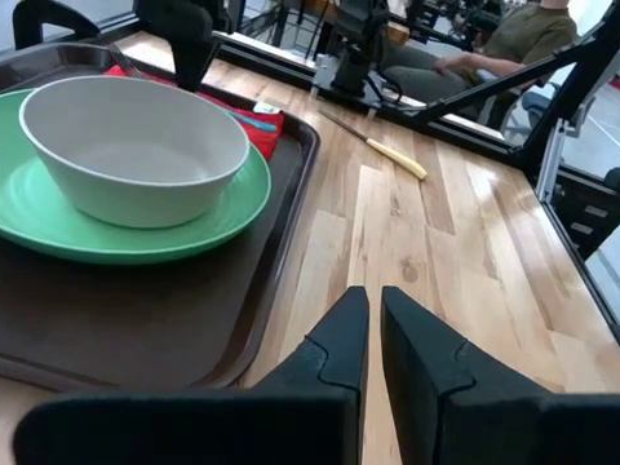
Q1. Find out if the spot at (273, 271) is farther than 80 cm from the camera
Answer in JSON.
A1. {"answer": false}

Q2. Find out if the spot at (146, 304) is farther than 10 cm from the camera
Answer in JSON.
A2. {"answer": true}

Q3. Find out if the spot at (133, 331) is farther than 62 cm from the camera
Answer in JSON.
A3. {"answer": false}

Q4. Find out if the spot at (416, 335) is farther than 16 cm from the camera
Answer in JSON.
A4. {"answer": false}

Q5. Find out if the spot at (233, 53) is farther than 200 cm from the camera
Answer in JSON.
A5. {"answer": false}

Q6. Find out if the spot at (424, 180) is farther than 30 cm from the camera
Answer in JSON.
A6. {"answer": true}

